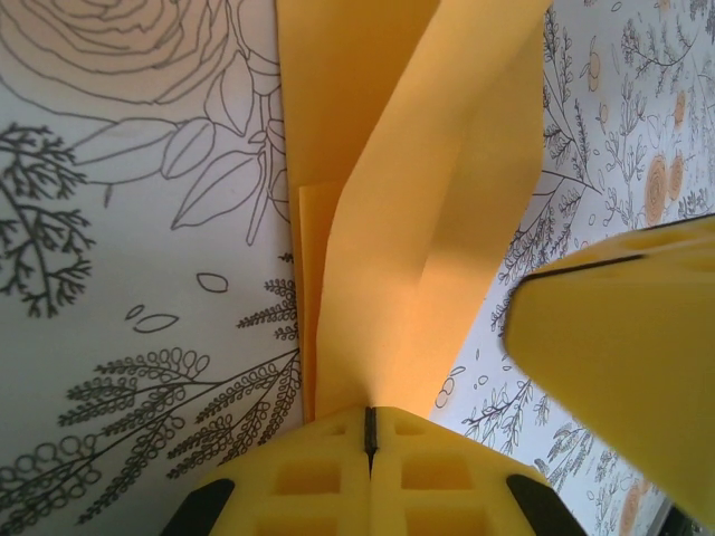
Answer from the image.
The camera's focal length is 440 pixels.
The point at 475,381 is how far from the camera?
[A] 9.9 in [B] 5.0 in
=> B
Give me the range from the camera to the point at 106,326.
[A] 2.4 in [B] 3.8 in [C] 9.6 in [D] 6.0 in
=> A
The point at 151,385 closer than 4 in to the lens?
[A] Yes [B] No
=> A
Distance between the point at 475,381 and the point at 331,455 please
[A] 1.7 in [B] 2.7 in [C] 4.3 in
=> B
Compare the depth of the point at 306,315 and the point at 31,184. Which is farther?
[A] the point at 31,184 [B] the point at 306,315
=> B
